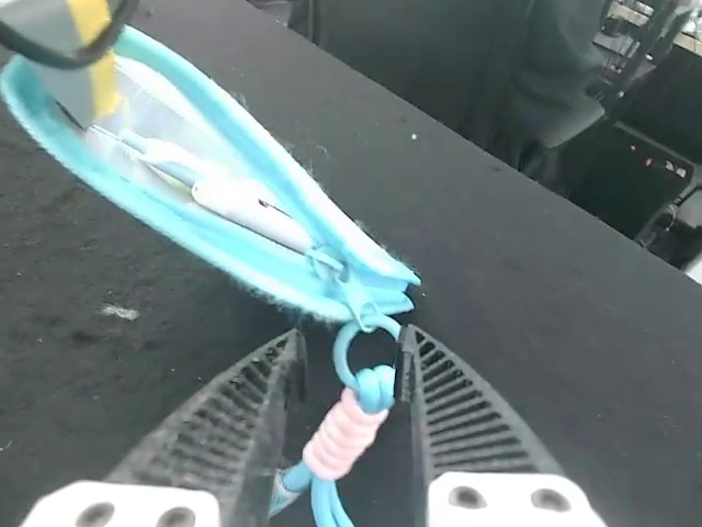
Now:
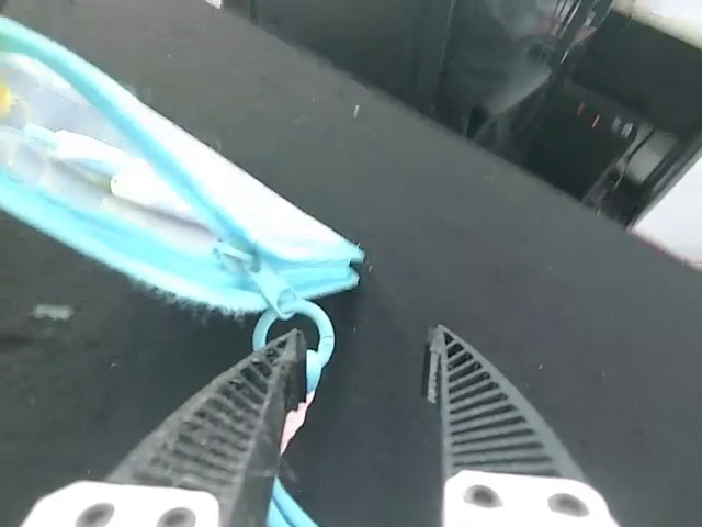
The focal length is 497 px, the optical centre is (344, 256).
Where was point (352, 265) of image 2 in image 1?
[406, 291]
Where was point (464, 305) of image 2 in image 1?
[518, 340]
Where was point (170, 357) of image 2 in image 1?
[228, 365]
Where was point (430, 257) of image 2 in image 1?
[485, 288]
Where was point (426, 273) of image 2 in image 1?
[480, 304]
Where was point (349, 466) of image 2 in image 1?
[397, 493]
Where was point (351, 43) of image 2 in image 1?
[409, 71]
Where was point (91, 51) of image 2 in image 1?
hidden
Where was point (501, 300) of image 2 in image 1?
[557, 338]
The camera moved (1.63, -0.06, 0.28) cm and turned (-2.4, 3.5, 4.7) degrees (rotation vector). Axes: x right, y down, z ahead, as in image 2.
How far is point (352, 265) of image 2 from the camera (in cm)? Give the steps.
Match in image 1: (406, 291)
Lens distortion: small
With the camera's turn undone = (406, 291) rotated by (2.4, -3.5, -4.7) degrees = (377, 266)
Parallax in x = 377 − 352 = 25 px
Pixels from centre = 377 − 344 = 33 px
Depth = (focal length × move right − pixels from centre × move ahead) ÷ parallax = (497 × 1.63 − 33 × 0.28) ÷ 25 = (810.11 − 9.24) ÷ 25 = 800.87 ÷ 25 = 32.0 cm
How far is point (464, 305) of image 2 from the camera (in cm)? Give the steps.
Match in image 1: (518, 340)
Lens distortion: small
With the camera's turn undone = (518, 340) rotated by (2.4, -3.5, -4.7) degrees = (489, 304)
Parallax in x = 489 − 464 = 25 px
Pixels from centre = 489 − 344 = 145 px
Depth = (focal length × move right − pixels from centre × move ahead) ÷ parallax = (497 × 1.63 − 145 × 0.28) ÷ 25 = (810.11 − 40.6) ÷ 25 = 769.51 ÷ 25 = 30.8 cm
